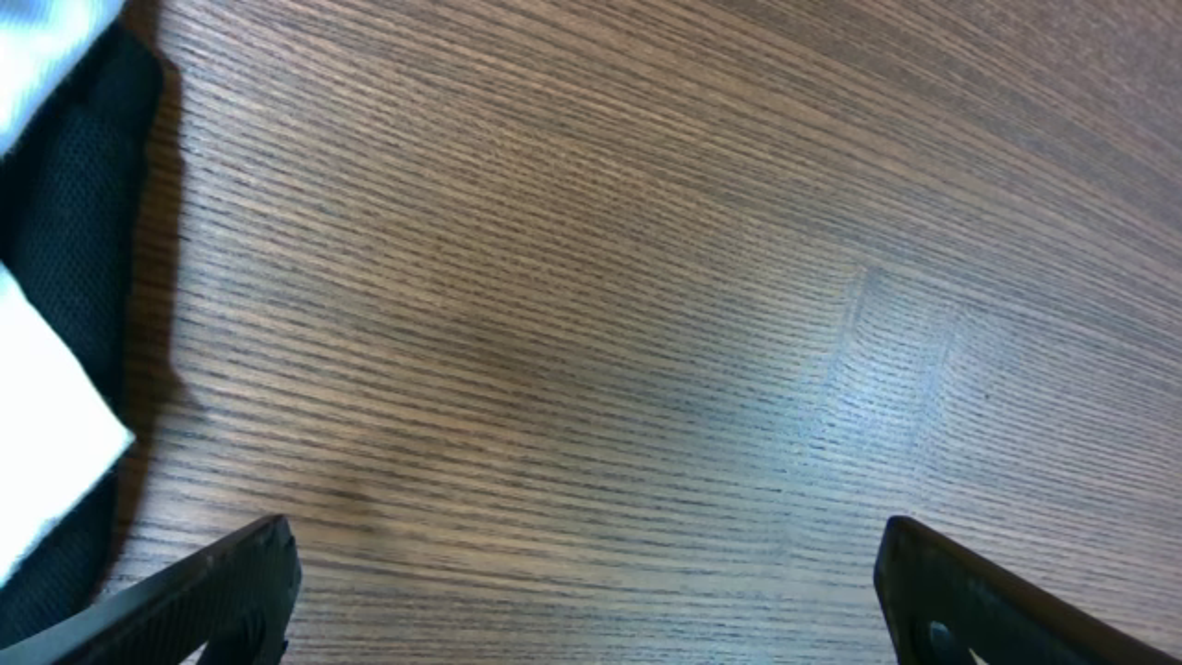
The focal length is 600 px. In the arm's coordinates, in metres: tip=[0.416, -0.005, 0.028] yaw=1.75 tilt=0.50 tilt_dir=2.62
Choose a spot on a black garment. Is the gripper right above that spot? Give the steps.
Black garment: at (71, 169)
Going straight down, the gripper lands at: (528, 469)
Offset right in the image ≈ -0.074 m
Offset up in the image ≈ 0.058 m
Image right, in the arm's axes = (cos(yaw), sin(yaw)) = (cos(1.75), sin(1.75)) = (-0.178, 0.984)
Image up, in the arm's axes = (-sin(yaw), cos(yaw)) = (-0.984, -0.178)
Move = offset right × image right + offset up × image up = -0.074 × (-0.178, 0.984) + 0.058 × (-0.984, -0.178) = (-0.044, -0.083) m
Goal = tip + move = (0.416, -0.005) + (-0.044, -0.083) = (0.372, -0.088) m
Distance to move = √((-0.044)² + (-0.083)²) = 0.094 m
Lined up (within 0.02 m)? 0.094 ≥ 0.02, so no
